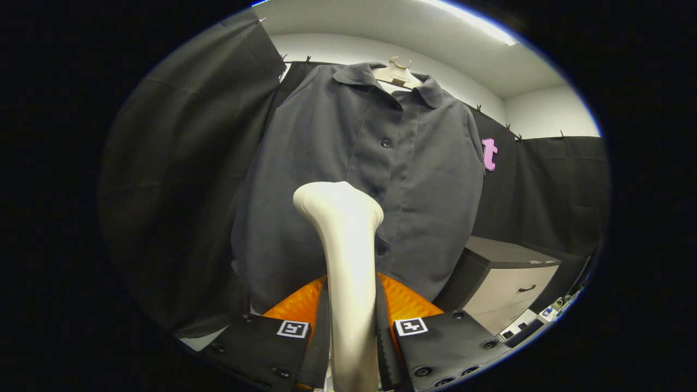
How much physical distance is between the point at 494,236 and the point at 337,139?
134.7 cm

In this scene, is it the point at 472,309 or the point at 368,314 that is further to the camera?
the point at 472,309

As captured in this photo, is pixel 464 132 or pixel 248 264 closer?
pixel 248 264

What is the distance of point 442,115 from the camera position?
302 millimetres

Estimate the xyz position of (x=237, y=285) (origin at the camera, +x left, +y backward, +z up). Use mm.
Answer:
(645, -733, -525)

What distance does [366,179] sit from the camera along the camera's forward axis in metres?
0.281

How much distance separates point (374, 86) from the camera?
10.76 inches

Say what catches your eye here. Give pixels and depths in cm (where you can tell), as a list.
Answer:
- cream garment steamer (345, 251): 11.7 cm
- dark grey buttoned shirt (370, 179): 28.0 cm
- hanger (399, 73)

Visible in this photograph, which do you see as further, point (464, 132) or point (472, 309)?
point (464, 132)

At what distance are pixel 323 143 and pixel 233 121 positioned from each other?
2.297 feet

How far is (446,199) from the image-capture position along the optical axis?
293 mm

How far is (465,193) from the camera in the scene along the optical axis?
11.59 inches

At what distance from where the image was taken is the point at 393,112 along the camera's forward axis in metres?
0.285

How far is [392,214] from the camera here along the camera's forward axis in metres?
0.285

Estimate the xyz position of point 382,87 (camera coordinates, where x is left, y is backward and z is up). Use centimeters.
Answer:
(-5.8, -28.0, 26.2)

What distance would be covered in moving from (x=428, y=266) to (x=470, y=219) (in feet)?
0.432

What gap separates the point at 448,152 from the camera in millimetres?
300

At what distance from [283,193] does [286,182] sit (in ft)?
0.060
